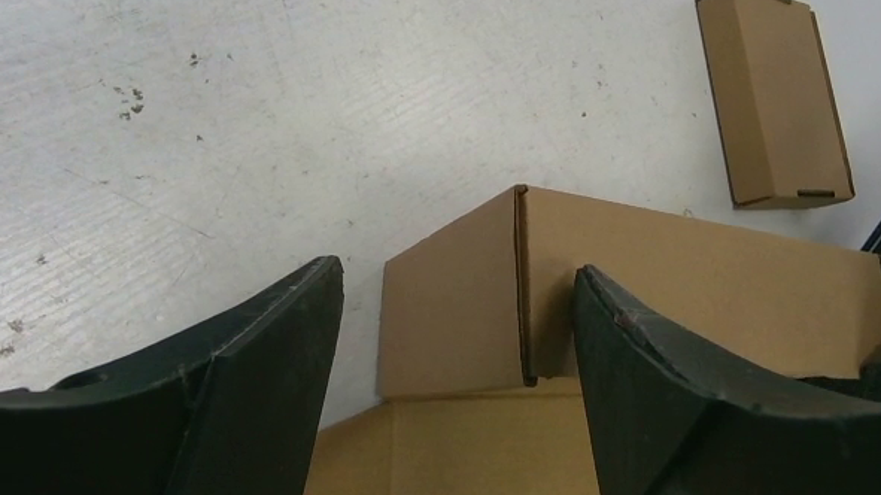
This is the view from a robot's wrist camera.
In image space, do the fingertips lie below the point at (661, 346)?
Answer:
no
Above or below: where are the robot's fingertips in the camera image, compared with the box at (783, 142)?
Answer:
below
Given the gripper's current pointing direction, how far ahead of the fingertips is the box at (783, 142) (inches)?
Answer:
~6.4 inches
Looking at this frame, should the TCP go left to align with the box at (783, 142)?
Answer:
no
